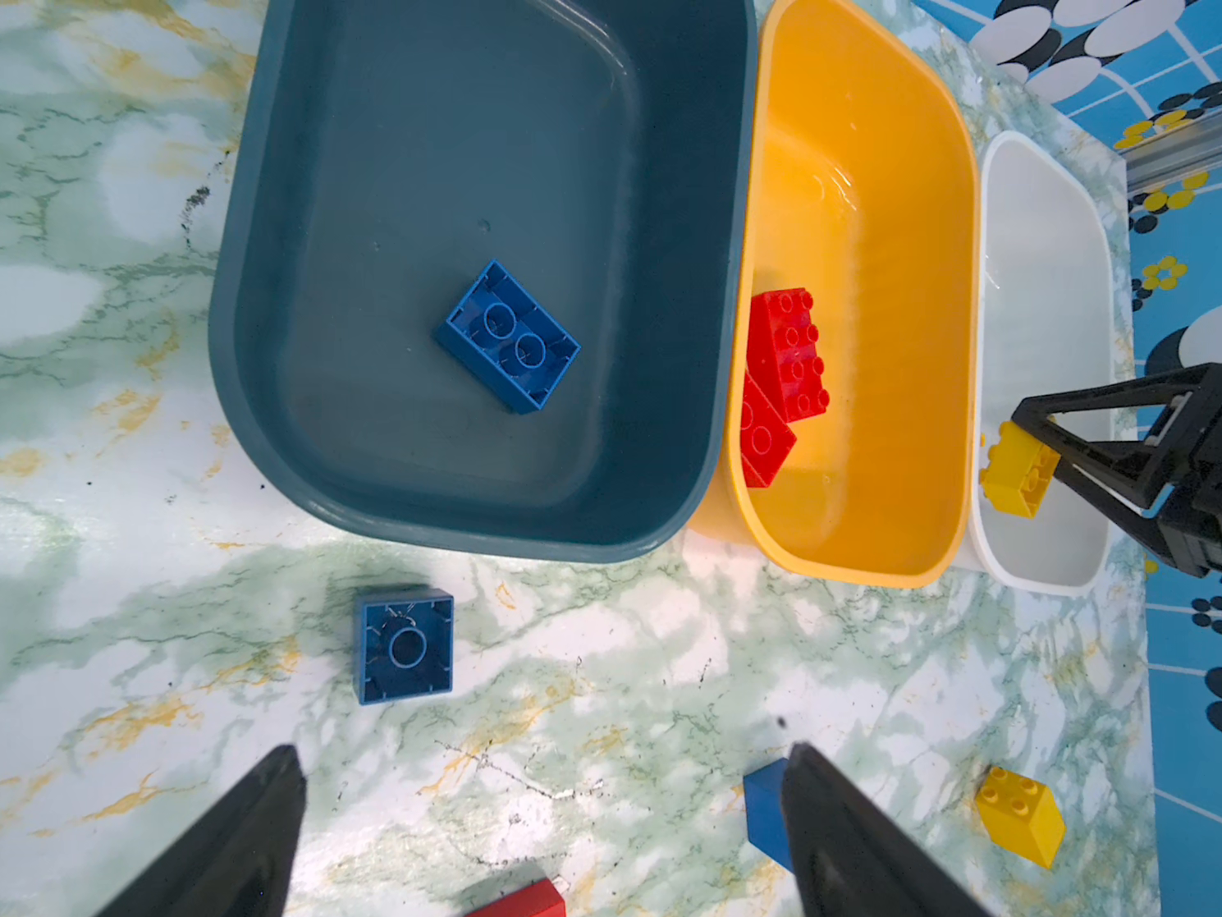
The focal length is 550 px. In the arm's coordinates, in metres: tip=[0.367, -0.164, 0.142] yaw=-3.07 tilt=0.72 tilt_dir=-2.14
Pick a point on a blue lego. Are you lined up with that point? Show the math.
Blue lego: at (497, 333)
Where the gripper would land if lowered vertically: (385, 641)
Error right in the picture: about 0.042 m
Error up in the picture: about 0.107 m
Picture right, in the arm's axes = (cos(yaw), sin(yaw)) = (cos(-3.07), sin(-3.07)) = (-0.997, -0.072)
Picture up, in the arm's axes = (-sin(yaw), cos(yaw)) = (0.072, -0.997)
Move = error right * picture right + error up * picture up = 0.042 * (-0.997, -0.072) + 0.107 * (0.072, -0.997) = (-0.034, -0.110) m
Target = tip + move = (0.367, -0.164) + (-0.034, -0.110) = (0.333, -0.274) m
Length of the move = sqrt((-0.034)^2 + (-0.110)^2) = 0.115 m
Lined up (within 0.02 m)? 0.115 >= 0.02, so no
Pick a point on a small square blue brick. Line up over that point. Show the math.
Small square blue brick: at (765, 785)
Where the gripper would land if lowered vertically: (385, 641)
Error right in the picture: about 0.193 m
Error up in the picture: about -0.089 m
Picture right, in the arm's axes = (cos(yaw), sin(yaw)) = (cos(-3.07), sin(-3.07)) = (-0.997, -0.072)
Picture up, in the arm's axes = (-sin(yaw), cos(yaw)) = (0.072, -0.997)
Move = error right * picture right + error up * picture up = 0.193 * (-0.997, -0.072) + (-0.089) * (0.072, -0.997) = (-0.199, 0.075) m
Target = tip + move = (0.367, -0.164) + (-0.199, 0.075) = (0.168, -0.089) m
Length of the move = sqrt((-0.199)^2 + 0.075^2) = 0.213 m
Lined up already (within 0.02 m)? 0.213 >= 0.02, so no
